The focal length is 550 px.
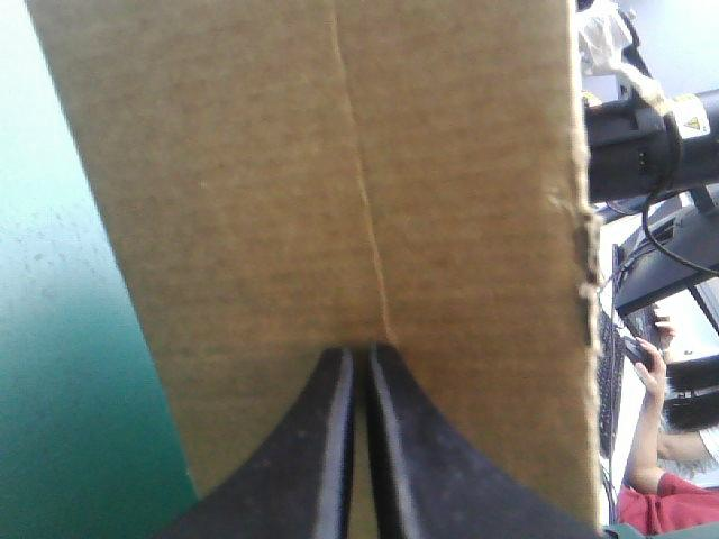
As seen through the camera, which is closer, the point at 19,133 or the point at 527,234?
the point at 527,234

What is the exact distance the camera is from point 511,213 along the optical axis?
0.105 meters

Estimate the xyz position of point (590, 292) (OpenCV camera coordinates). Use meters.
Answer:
(0.046, 0.010, 0.108)

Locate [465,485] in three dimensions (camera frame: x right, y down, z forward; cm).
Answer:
(1.4, 3.0, 6.9)

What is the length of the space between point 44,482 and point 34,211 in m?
0.168

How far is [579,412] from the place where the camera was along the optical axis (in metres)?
0.116

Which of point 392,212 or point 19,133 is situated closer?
point 392,212

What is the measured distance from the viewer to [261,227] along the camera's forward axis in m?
0.116

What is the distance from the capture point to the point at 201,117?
0.111 m

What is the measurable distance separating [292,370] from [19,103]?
0.369m

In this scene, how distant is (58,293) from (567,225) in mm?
341

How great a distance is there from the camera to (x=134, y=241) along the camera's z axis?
12.4cm

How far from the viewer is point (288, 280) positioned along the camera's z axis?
0.388ft

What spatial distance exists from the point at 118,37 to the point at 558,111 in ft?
0.277

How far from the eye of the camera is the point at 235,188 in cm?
11.4

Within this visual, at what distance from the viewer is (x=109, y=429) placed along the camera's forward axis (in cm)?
34.0

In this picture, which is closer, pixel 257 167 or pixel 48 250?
pixel 257 167
